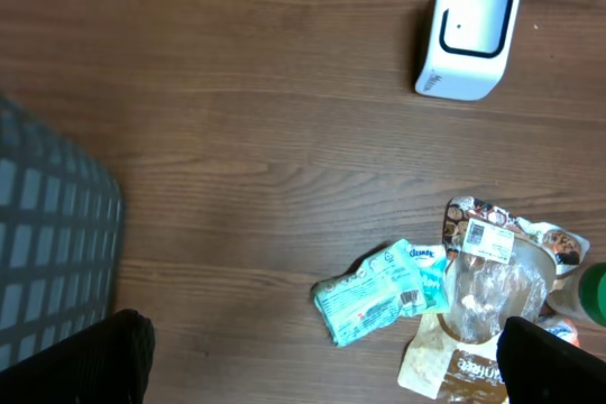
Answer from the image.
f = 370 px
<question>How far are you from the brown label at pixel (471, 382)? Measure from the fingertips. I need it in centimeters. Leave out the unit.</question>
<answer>36.6</answer>
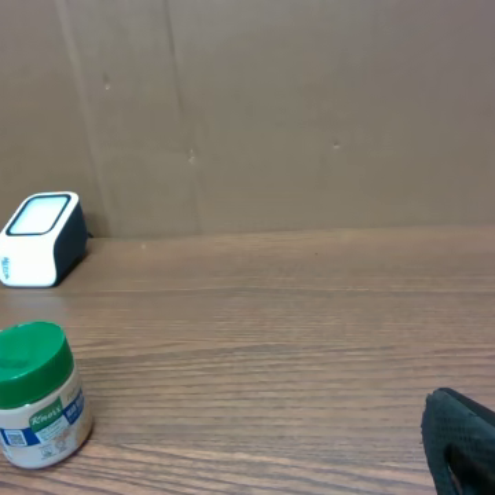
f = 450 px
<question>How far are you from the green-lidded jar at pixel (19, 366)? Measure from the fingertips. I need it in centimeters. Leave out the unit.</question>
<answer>23.5</answer>
